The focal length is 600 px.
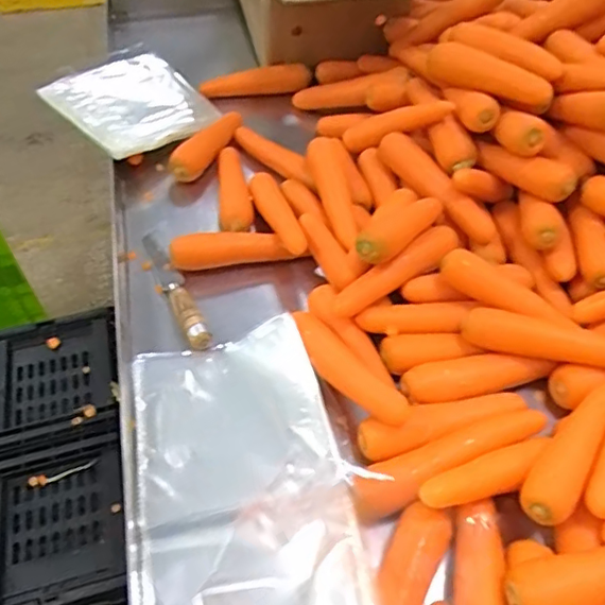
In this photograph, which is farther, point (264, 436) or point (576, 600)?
point (264, 436)

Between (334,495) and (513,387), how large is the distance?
227 millimetres

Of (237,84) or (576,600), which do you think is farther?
(237,84)

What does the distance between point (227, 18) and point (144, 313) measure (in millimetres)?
788

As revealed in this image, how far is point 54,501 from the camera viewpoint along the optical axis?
27.99 inches

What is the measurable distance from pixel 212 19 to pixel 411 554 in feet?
3.580

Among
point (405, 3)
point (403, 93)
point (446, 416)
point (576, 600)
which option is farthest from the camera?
point (405, 3)

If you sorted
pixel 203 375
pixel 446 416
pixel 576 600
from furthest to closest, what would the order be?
pixel 203 375 > pixel 446 416 > pixel 576 600

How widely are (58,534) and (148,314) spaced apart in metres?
0.274

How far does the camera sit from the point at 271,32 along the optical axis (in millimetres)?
999

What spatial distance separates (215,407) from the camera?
0.615 meters

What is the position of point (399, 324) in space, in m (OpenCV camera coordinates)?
(0.105, 0.023, 0.642)

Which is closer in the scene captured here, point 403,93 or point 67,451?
point 67,451

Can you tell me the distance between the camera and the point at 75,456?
2.418 ft

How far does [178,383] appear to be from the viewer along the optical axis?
2.058ft

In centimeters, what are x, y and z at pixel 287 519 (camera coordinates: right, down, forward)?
(-1.4, 19.3, 52.9)

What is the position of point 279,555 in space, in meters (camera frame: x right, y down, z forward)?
(-0.020, 0.217, 0.511)

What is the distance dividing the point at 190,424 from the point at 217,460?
0.050 m

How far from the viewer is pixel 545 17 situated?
31.83 inches

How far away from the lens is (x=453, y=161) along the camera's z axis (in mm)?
759

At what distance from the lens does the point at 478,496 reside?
495 mm

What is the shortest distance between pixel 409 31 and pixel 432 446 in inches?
27.15

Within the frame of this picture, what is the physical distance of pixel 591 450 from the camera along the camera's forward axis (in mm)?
513
